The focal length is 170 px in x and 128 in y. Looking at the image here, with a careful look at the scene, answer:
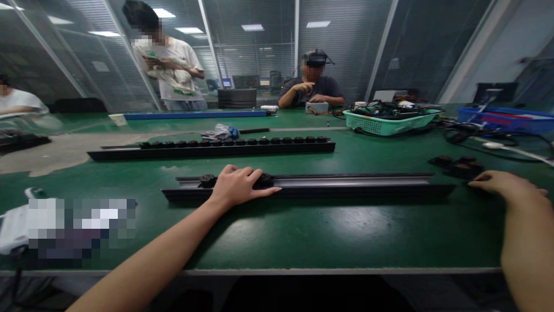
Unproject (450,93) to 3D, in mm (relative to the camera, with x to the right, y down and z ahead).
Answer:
(2562, -1223, 2579)

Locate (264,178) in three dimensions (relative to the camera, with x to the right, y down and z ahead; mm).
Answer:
(-27, 66, 369)

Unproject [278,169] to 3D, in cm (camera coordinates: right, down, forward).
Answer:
(0.4, 5.8, 52.7)

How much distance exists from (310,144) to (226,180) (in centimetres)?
39.2

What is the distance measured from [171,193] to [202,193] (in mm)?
66

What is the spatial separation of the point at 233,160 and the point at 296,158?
8.60 inches

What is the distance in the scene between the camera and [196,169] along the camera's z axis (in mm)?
548

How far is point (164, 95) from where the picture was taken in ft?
5.574

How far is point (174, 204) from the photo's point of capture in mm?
398

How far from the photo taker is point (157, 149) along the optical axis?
64.1 cm

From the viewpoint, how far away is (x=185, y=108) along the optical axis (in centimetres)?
179.0

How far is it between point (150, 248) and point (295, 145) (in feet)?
1.717

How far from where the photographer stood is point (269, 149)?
2.077 feet

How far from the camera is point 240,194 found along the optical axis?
328mm

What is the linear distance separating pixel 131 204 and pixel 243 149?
371 mm

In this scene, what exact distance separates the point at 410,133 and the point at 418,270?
826mm

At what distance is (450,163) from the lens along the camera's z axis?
0.501 m

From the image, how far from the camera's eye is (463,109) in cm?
91.3
